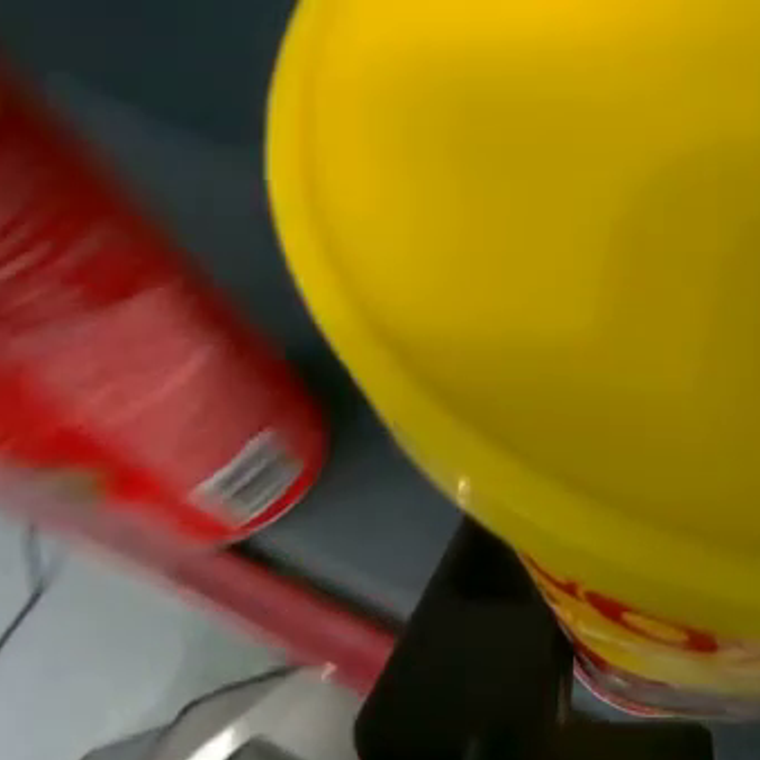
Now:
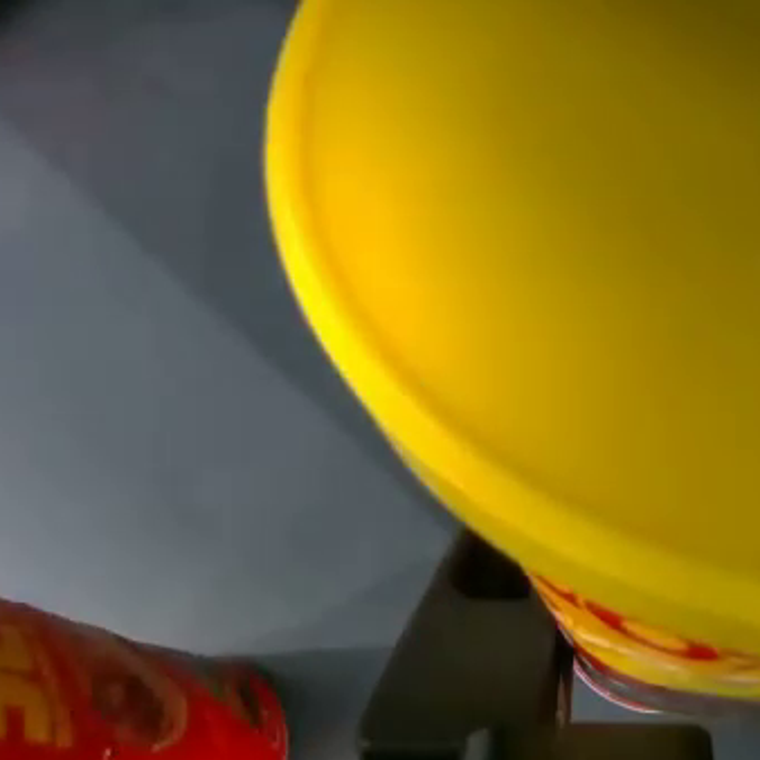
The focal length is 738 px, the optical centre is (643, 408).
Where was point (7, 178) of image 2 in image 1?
out of view
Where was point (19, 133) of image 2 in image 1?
out of view
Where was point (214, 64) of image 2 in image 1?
out of view
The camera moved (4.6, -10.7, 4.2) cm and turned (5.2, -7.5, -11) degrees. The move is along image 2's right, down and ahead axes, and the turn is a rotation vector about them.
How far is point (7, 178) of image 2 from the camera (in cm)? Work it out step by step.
Match in image 1: out of view, so can't triangulate
Estimated depth ~ 38.0 cm
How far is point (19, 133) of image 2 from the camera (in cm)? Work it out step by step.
Match in image 1: out of view, so can't triangulate
Estimated depth ~ 39.4 cm
